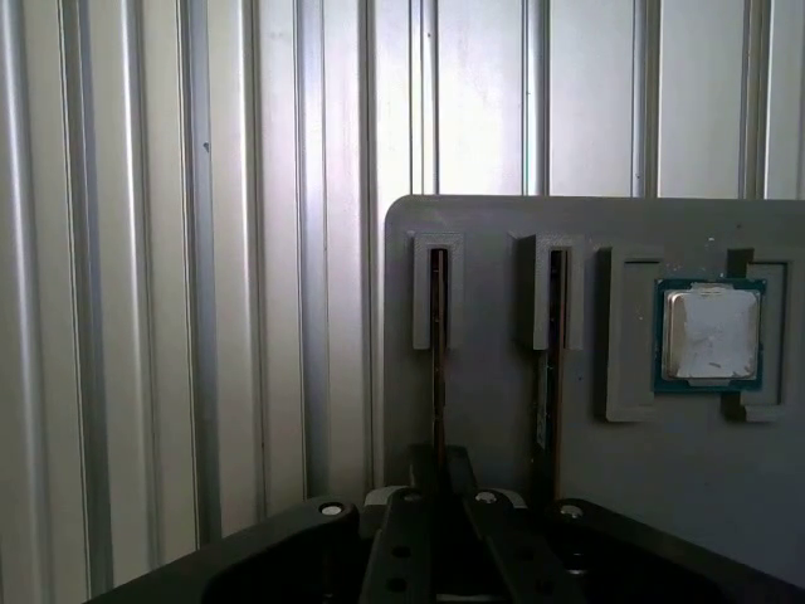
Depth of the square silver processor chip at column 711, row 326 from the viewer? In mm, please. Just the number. 159
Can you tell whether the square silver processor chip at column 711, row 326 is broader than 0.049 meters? No.
